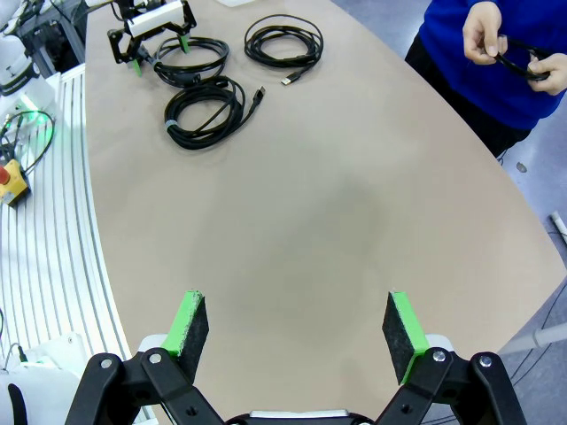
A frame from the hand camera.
Of the two, the spot at column 515, row 44 and the spot at column 241, row 42, the farther is the spot at column 241, row 42.
In this photo, of the coils at column 208, row 110 and the spot at column 310, row 31, the one closer to the camera is the coils at column 208, row 110.
From the viewpoint of this photo, the spot at column 73, row 147 is 64 cm away.
The depth at the spot at column 9, row 257 is 51 cm.
The spot at column 377, row 135 is at a depth of 45 cm.
